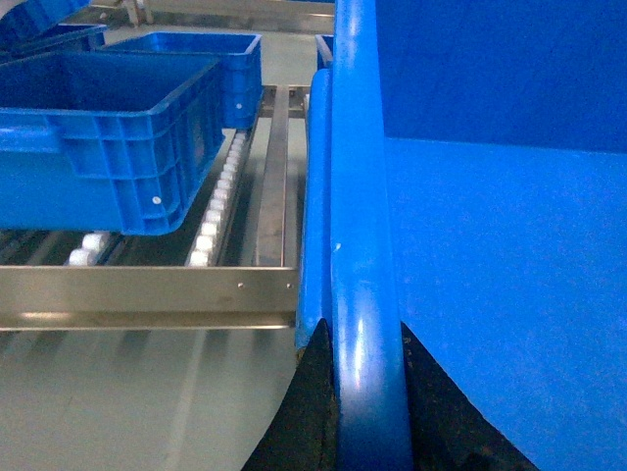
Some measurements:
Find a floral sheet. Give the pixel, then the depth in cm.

not in view

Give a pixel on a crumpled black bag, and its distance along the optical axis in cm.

not in view

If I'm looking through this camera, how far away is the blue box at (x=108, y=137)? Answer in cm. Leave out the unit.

44.2

